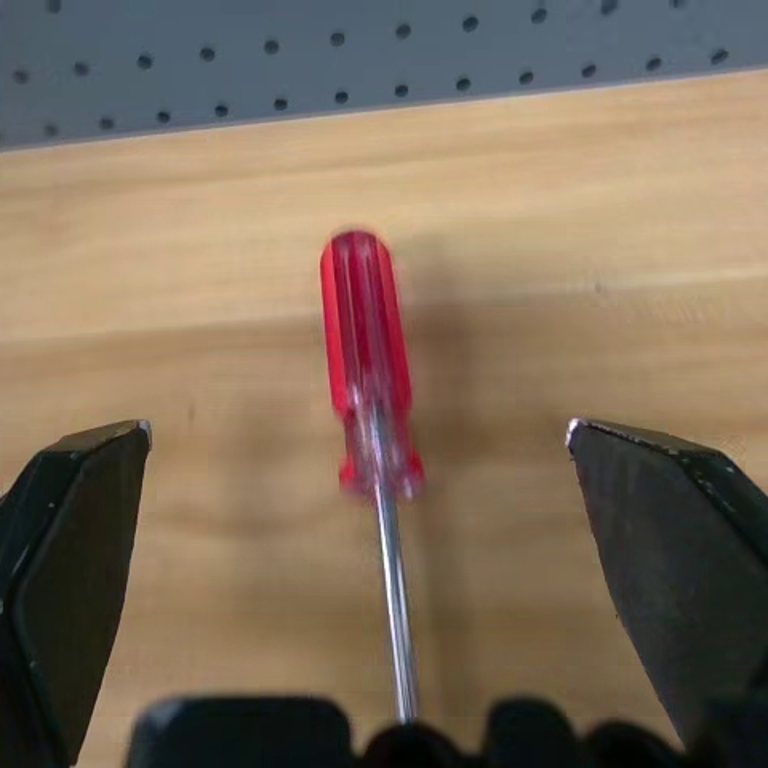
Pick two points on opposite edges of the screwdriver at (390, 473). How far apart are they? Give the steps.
Actual span ≈ 2.0 cm
Edges: (341, 480), (422, 469)
Span in the image = sqrt((422 - 341)^2 + (480 - 469)^2) = 82 px
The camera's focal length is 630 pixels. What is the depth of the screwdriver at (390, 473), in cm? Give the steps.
Distance = focal length * actual span / span in the image = 630 * 2.0 / 82 = 15.4 cm
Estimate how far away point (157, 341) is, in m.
0.201
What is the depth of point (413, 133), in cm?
22.9
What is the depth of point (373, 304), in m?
0.169
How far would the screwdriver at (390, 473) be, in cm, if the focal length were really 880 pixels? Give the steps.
Distance = focal length * actual span / span in the image = 880 * 2.0 / 82 = 21.5 cm
